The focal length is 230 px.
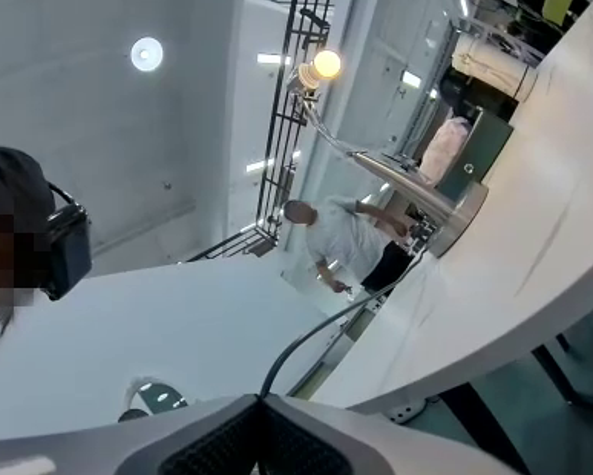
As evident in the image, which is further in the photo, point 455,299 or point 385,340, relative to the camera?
point 385,340

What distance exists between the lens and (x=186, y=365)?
1533 mm

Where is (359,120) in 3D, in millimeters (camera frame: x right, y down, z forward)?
(979, -1811, 3490)

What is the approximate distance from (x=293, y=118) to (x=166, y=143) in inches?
122.64

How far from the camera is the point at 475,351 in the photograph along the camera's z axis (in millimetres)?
88

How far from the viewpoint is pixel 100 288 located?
1759 mm

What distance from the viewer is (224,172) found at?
17.552 feet

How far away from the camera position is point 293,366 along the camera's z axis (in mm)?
1795

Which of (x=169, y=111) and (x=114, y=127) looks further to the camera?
(x=169, y=111)

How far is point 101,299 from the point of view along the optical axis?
66.42 inches

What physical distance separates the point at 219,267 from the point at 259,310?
0.67 meters

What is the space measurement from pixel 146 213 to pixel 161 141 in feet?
6.18

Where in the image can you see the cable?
(301,339)

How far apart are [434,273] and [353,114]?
350.2 centimetres

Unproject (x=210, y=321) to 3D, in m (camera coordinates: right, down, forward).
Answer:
(-0.774, 0.746, 1.906)

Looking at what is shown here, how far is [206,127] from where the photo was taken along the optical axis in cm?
477.1

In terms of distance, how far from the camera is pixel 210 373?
1.55m

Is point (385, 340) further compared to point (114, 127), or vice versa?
point (114, 127)

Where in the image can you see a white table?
(576, 187)
